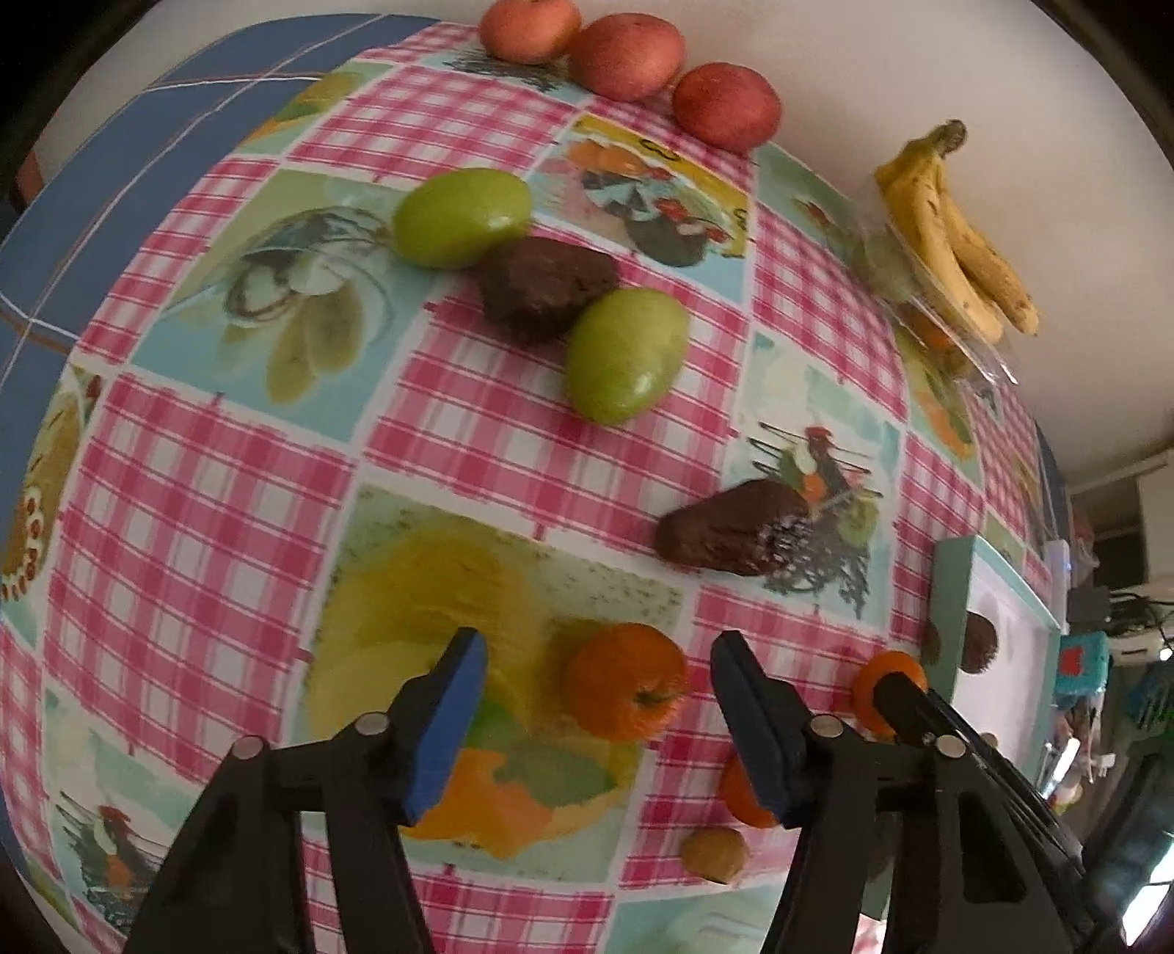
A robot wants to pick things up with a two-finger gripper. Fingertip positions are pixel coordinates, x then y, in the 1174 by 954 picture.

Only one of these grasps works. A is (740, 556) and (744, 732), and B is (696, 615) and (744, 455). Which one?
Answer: B

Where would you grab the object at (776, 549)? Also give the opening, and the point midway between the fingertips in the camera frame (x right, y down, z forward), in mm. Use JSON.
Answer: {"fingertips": [[709, 604], [726, 456]], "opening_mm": 56, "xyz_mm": [45, 4, 157]}

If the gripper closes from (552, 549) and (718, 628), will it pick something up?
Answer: No

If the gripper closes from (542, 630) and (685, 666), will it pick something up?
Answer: Yes

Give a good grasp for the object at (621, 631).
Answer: [[574, 760], [646, 592]]

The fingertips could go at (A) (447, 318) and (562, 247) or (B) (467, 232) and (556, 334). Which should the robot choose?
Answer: A

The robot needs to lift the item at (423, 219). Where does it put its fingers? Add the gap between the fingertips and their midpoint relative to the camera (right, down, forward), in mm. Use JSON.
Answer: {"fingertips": [[447, 340], [621, 262]], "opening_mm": 82, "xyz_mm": [-18, -81, 149]}

